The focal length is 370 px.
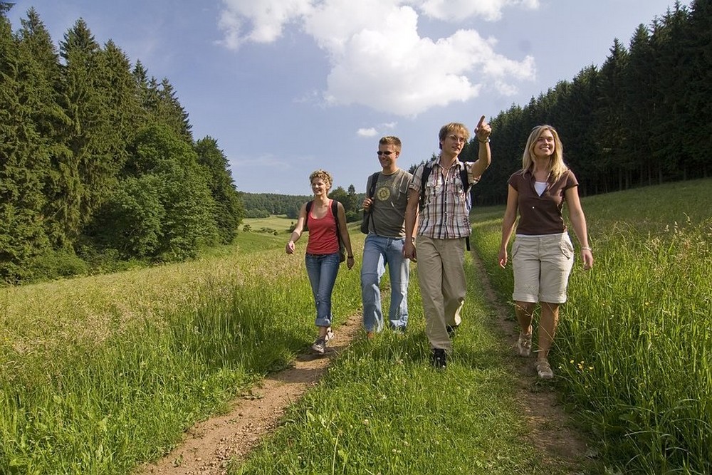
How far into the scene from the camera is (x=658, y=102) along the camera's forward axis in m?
39.2

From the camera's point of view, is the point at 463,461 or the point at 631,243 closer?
the point at 463,461

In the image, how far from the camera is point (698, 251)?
3975 millimetres

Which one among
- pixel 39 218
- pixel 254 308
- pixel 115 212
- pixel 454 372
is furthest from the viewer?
pixel 115 212

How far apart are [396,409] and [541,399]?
133cm

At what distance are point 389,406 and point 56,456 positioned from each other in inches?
91.6

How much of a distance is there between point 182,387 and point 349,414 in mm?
1745

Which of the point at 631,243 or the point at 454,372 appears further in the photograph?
the point at 631,243

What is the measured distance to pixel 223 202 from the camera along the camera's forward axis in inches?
2000

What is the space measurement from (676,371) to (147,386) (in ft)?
14.0

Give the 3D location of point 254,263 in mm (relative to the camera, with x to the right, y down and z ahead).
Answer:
(-2486, 628, 9141)

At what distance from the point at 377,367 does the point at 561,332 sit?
6.74 feet

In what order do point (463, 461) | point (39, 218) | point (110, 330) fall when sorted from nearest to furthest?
1. point (463, 461)
2. point (110, 330)
3. point (39, 218)

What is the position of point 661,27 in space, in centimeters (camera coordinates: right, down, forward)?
(3314, -2276, 4044)

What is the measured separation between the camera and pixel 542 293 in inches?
148

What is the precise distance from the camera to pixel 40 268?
2492 cm

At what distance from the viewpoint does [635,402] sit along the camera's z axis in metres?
2.63

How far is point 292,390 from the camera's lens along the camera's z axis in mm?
3742

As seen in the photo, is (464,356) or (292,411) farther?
(464,356)

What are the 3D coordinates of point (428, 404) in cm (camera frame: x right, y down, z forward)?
(57, 132, 295)

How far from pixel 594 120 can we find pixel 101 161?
56494mm

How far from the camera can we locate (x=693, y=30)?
33.7m

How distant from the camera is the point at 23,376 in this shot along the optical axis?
3.40 metres
